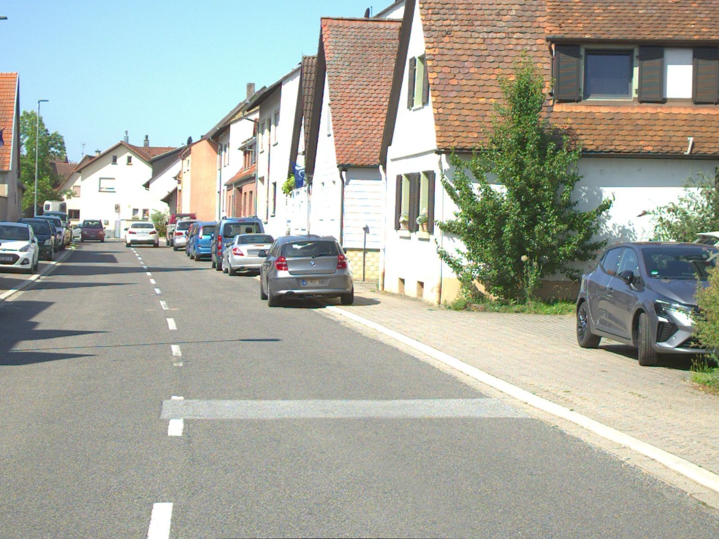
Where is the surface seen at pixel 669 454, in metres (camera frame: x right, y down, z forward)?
(2.19, 1.30, 10.90)

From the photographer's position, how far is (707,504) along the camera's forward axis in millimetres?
9257

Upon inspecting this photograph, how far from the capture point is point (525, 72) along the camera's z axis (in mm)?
31812

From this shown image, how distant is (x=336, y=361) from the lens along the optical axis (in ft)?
61.0

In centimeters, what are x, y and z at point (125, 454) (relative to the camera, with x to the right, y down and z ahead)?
(-165, 130, 1084)

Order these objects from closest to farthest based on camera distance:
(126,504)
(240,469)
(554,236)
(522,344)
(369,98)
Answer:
(126,504), (240,469), (522,344), (554,236), (369,98)

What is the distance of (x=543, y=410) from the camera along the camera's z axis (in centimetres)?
1395

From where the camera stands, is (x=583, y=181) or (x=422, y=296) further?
(x=422, y=296)

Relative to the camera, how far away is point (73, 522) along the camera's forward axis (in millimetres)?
8226

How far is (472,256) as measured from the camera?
30.8 meters

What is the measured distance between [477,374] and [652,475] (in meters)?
7.05

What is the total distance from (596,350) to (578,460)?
31.0ft

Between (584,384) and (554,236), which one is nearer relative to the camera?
(584,384)

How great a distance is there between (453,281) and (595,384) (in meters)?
15.2

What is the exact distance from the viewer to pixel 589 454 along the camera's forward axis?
1106 cm

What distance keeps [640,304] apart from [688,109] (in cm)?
1330

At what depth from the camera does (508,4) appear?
32.9m

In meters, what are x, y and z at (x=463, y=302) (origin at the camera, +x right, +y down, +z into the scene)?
(2.08, 0.65, 30.88)

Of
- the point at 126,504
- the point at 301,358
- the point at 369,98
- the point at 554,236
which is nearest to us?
the point at 126,504

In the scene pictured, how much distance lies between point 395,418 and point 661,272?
622 centimetres

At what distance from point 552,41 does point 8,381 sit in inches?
739

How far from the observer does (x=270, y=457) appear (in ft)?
35.3
